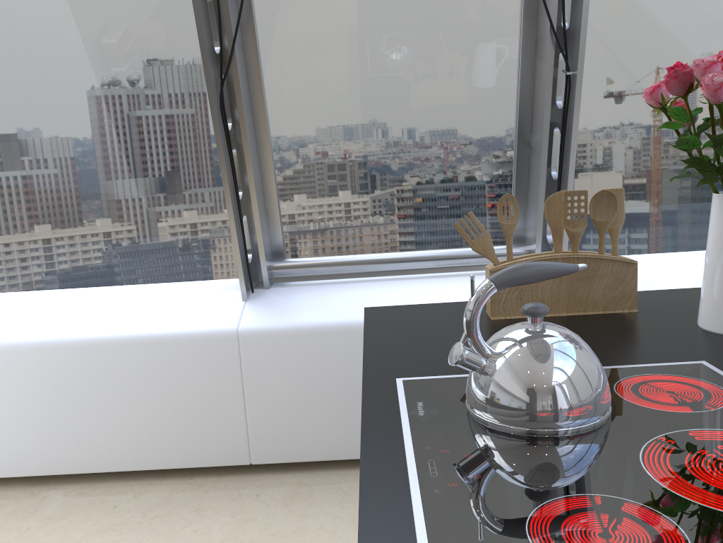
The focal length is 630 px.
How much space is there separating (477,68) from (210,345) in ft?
5.12

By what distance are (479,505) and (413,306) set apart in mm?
1016

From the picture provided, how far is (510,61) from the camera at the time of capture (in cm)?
255

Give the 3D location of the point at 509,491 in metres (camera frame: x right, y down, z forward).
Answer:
(0.17, 0.26, 0.74)

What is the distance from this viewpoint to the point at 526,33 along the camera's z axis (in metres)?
2.48

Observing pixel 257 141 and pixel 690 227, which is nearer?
pixel 257 141

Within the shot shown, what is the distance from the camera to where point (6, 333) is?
2579mm

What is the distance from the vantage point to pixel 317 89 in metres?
2.60

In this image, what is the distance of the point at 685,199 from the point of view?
9.25ft

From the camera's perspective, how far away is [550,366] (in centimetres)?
89

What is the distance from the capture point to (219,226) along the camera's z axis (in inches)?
113

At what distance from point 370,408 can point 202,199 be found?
200 centimetres

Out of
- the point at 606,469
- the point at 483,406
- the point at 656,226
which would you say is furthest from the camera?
the point at 656,226

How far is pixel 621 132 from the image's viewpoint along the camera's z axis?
2.68m

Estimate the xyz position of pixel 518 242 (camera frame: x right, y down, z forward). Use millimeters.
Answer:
(724, -132, 2885)

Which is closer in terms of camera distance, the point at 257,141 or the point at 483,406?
the point at 483,406

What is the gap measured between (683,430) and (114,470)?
236 centimetres

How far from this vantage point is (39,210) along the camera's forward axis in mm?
2828

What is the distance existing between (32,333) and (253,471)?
1.07 metres

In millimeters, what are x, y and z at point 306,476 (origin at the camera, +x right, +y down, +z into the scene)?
(-228, 841, 2578)

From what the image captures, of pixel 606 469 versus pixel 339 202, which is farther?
pixel 339 202

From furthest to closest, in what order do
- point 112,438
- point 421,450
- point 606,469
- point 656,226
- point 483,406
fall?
point 656,226 > point 112,438 > point 483,406 > point 421,450 > point 606,469

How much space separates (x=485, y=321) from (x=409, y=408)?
56 centimetres
